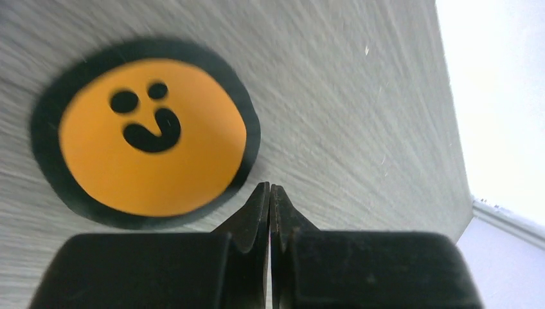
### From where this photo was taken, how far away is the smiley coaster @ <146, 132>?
10.6 centimeters from the camera.

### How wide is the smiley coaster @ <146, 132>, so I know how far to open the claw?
Looks like 8.1 centimeters.

